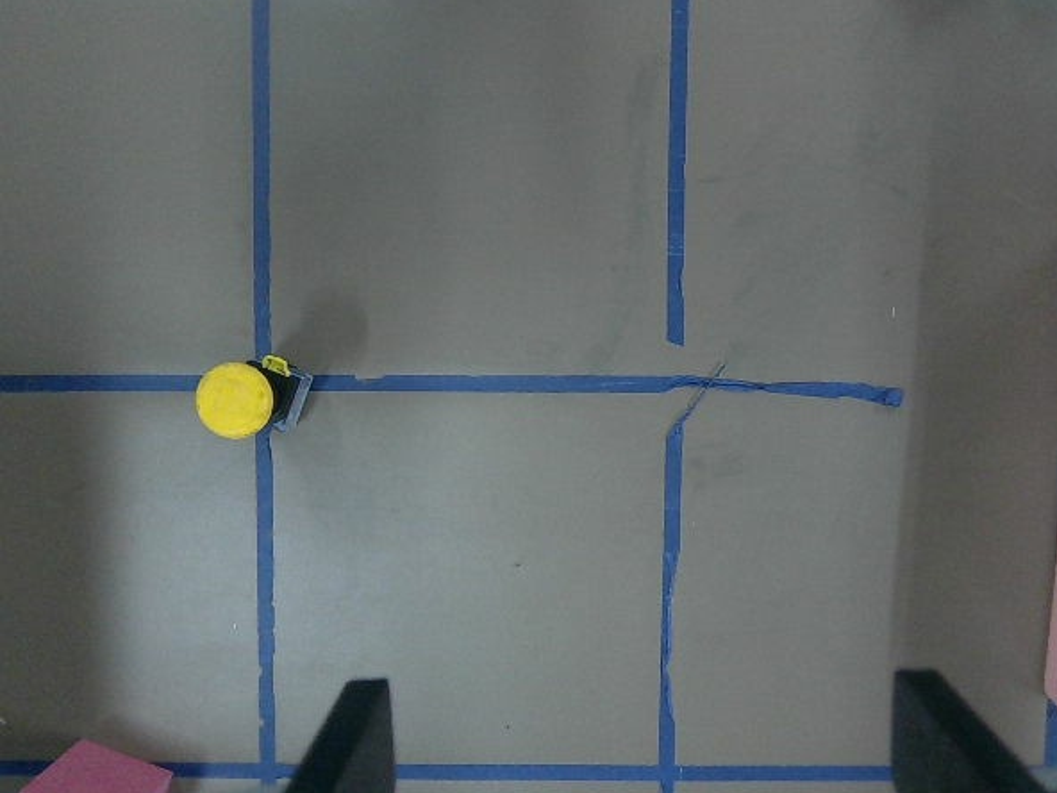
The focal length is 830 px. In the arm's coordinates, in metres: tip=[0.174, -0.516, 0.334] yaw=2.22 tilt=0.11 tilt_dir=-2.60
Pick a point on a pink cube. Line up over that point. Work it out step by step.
Pink cube: pixel (93, 784)
Going straight down, the gripper lands at: (595, 493)
Error right in the image ≈ -0.289 m
Error up in the image ≈ -0.155 m
Image right, in the arm's axes = (cos(yaw), sin(yaw)) = (cos(2.22), sin(2.22)) = (-0.605, 0.797)
Image up, in the arm's axes = (-sin(yaw), cos(yaw)) = (-0.797, -0.605)
Move = error right * image right + error up * image up = -0.289 * (-0.605, 0.797) + (-0.155) * (-0.797, -0.605) = (0.298, -0.137) m
Goal = tip + move = (0.174, -0.516) + (0.298, -0.137) = (0.472, -0.653) m
Length of the move = sqrt(0.298^2 + (-0.137)^2) = 0.328 m
Already lined up (within 0.02 m)? 0.328 >= 0.02, so no
